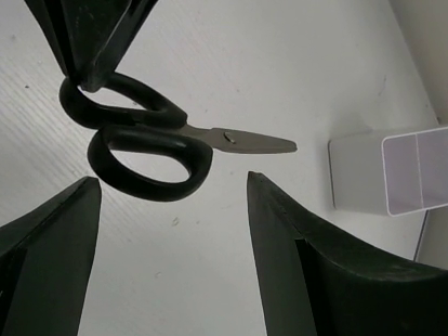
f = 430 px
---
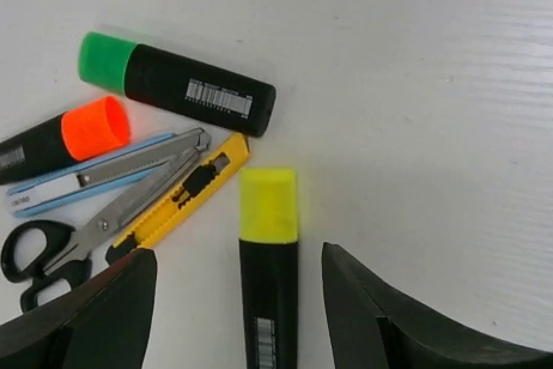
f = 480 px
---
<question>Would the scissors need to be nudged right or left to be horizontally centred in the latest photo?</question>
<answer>right</answer>
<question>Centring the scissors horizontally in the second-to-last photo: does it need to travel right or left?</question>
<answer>right</answer>
